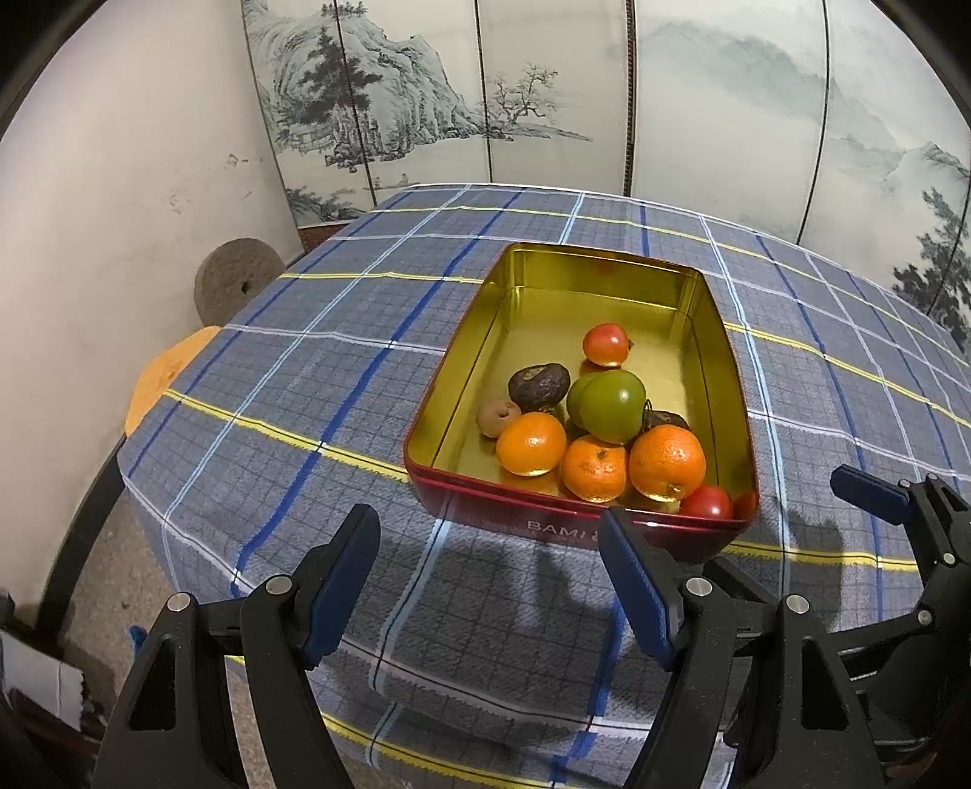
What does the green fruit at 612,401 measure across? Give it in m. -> Somewhere near 0.033 m.
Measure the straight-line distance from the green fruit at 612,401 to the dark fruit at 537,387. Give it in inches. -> About 2.3 in.
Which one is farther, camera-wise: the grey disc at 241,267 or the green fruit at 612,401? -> The grey disc is further away.
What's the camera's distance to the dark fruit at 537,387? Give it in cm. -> It's roughly 22.2 cm from the lens.
